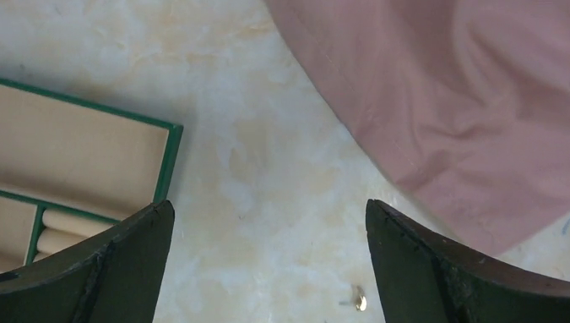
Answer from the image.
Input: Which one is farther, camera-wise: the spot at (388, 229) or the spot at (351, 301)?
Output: Probably the spot at (351, 301).
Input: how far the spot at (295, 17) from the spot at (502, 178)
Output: roughly 17.0 cm
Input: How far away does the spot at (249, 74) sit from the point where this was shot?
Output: Close to 23.7 cm.
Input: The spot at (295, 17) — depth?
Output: Depth: 22.4 cm.
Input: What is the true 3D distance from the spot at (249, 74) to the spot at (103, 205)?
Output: It comes to 12.9 cm.
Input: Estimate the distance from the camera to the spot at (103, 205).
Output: It's about 23.3 cm away.
